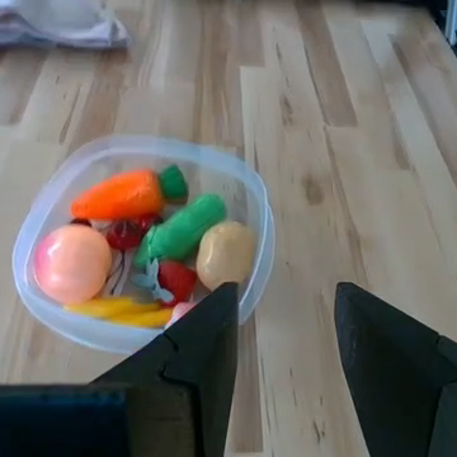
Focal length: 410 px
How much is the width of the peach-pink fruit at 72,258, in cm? Roughly 5.0 cm.
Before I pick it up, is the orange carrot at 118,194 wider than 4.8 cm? No.
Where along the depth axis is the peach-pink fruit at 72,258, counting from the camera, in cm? Roughly 28.0 cm.
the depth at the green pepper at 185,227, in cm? Roughly 32.0 cm.
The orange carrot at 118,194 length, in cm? Roughly 9.1 cm.
